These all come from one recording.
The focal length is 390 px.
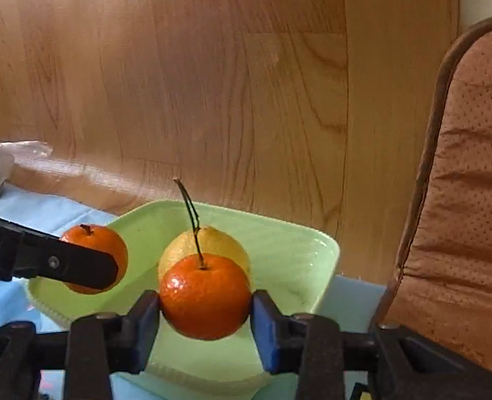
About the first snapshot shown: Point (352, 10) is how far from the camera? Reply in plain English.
The depth of point (352, 10) is 26.4 centimeters.

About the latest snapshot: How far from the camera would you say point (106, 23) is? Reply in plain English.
Point (106, 23) lies at roughly 37.1 centimeters from the camera.

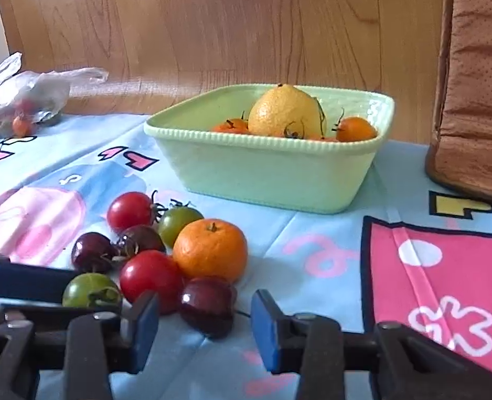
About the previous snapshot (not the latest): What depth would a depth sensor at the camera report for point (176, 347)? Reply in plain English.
Seen from the camera, point (176, 347) lies at a depth of 23.8 centimeters.

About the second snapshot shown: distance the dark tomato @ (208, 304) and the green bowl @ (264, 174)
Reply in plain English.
A string stretched from the dark tomato @ (208, 304) to the green bowl @ (264, 174) would measure 11.1 centimeters.

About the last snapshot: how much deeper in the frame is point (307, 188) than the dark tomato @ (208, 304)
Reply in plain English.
The depth of point (307, 188) minus the depth of the dark tomato @ (208, 304) comes out to 8.8 centimeters.

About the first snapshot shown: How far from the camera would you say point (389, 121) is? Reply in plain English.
Point (389, 121) lies at roughly 30.2 centimeters from the camera.

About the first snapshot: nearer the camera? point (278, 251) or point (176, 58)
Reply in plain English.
Of point (278, 251) and point (176, 58), the shallower in depth is point (278, 251).

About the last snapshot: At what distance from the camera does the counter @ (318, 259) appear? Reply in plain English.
The distance from the camera to the counter @ (318, 259) is 20.9 centimeters.

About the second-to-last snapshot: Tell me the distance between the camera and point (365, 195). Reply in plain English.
In camera coordinates, point (365, 195) has a depth of 33.9 centimeters.

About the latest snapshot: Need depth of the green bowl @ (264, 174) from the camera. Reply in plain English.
The estimated depth of the green bowl @ (264, 174) from the camera is 24.4 centimeters.

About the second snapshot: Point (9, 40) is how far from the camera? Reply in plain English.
Point (9, 40) is at a depth of 62.2 centimeters.

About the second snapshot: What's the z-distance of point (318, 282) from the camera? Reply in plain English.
Point (318, 282) has a depth from the camera of 19.3 centimeters.

